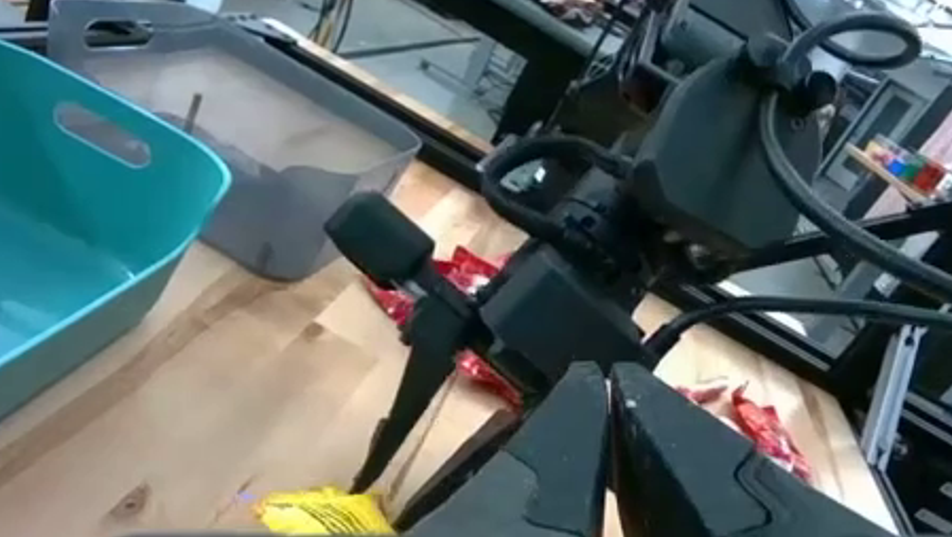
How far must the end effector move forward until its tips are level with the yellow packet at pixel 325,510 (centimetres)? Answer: 11 centimetres
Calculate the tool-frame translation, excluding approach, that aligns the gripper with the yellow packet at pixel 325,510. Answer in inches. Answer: left 4 inches, then down 4 inches
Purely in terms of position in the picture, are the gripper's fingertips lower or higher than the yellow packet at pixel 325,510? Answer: higher
